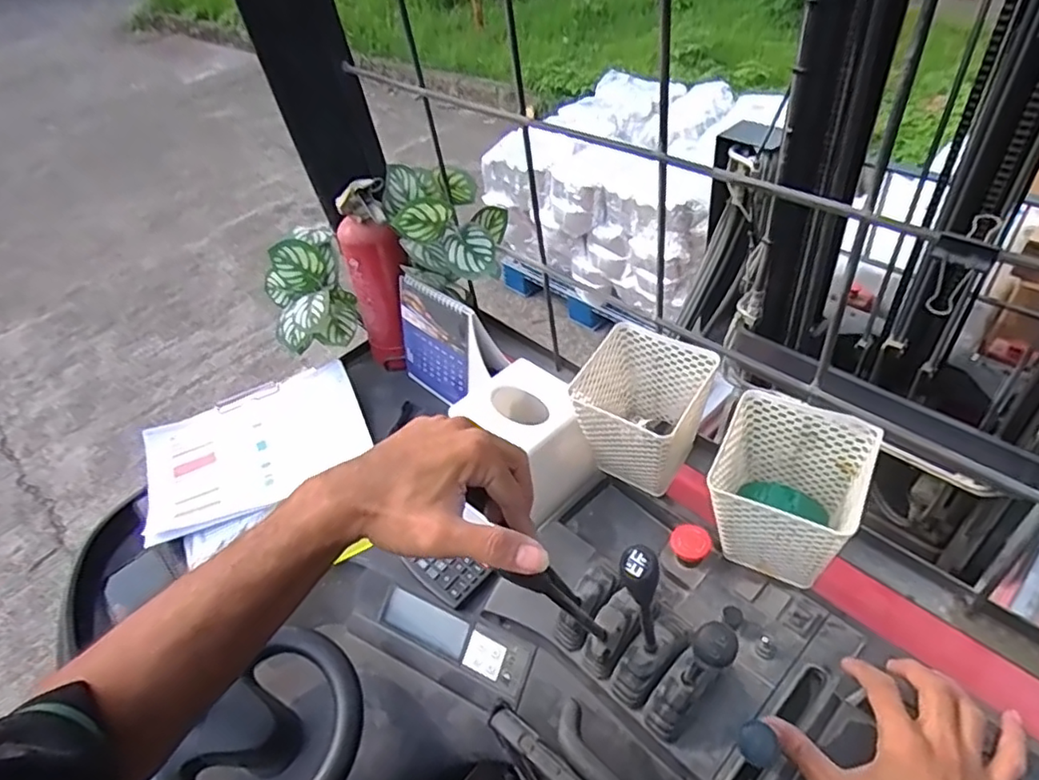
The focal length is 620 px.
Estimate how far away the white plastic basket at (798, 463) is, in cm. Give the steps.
Endpoints: (823, 408), (759, 572)
Real size: about 16.1 cm
Size in the image = sqrt((823 - 759)^2 + (572 - 408)^2) = 176 px
Depth = focal length * real size / size in the image = 620 * 16.1 / 176 = 56.7 cm
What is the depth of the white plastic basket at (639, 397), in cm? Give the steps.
Endpoints: (659, 334), (609, 475)
Real size: about 16.0 cm
Size in the image = sqrt((659 - 609)^2 + (475 - 334)^2) = 150 px
Depth = focal length * real size / size in the image = 620 * 16.0 / 150 = 66.1 cm
